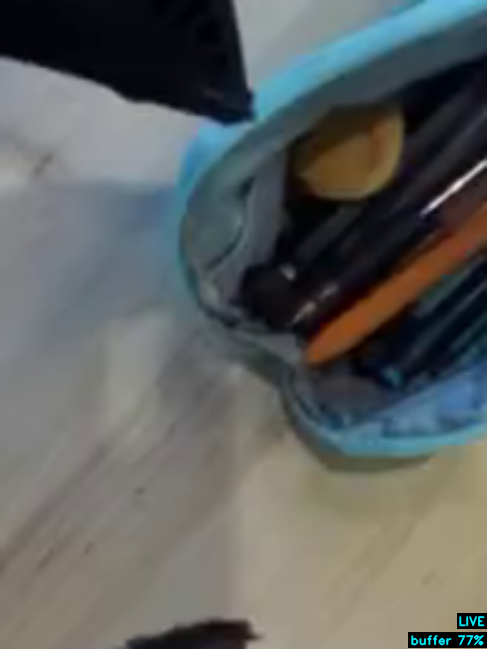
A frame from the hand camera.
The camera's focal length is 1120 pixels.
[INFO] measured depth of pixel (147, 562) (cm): 37.0
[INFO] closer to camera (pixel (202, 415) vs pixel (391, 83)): pixel (391, 83)
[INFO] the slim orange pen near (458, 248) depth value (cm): 33.6
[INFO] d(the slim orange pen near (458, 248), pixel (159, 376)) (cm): 10.8
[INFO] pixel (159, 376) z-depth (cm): 37.4
